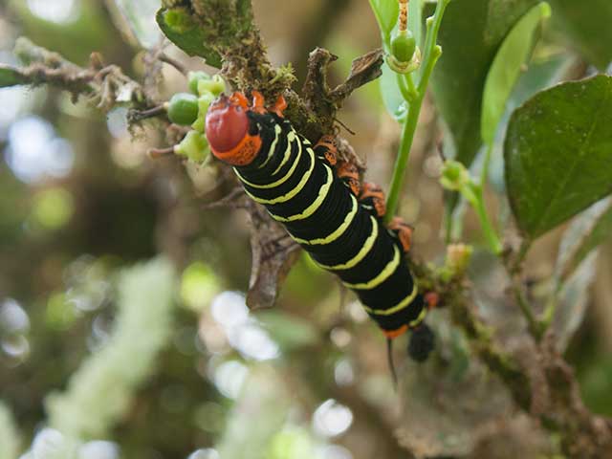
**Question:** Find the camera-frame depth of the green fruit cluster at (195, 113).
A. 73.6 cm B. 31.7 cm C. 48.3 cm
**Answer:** B. 31.7 cm

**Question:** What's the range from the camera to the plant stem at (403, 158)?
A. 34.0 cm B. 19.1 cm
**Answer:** A. 34.0 cm

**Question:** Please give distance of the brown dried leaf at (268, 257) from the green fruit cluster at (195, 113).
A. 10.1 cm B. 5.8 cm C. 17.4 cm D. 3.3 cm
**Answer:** B. 5.8 cm

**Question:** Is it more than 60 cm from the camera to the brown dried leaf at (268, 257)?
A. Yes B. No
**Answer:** B. No

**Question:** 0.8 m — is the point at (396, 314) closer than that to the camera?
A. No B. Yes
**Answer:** B. Yes

